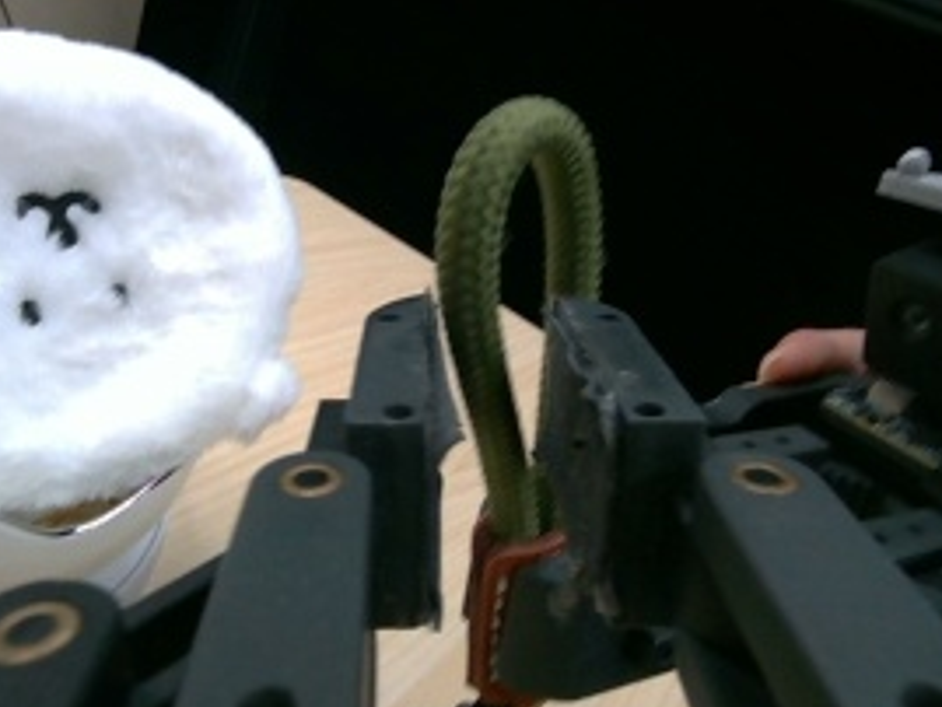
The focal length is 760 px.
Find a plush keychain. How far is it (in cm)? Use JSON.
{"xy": [5, 246], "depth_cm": 19.9}
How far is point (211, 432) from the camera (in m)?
0.23
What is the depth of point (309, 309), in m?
0.49
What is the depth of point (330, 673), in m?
0.05
